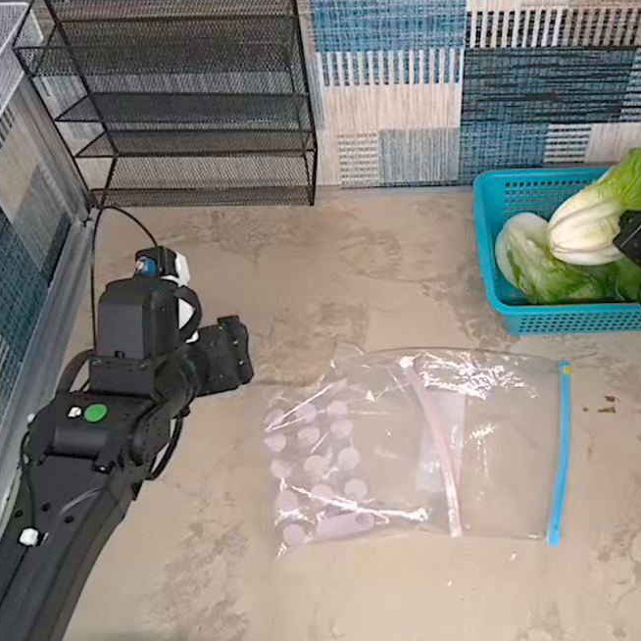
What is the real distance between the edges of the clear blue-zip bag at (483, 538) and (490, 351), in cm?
24.5
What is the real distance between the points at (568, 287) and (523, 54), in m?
0.35
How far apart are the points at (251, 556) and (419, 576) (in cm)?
19.6
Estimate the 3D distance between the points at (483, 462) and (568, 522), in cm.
12.3
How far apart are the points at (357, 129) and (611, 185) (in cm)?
42.6
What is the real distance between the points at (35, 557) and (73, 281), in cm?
76.4
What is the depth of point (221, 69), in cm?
109.1
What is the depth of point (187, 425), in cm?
68.2
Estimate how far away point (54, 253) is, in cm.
120.4
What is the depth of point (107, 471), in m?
0.51
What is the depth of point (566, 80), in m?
1.12
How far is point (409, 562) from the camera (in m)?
0.85
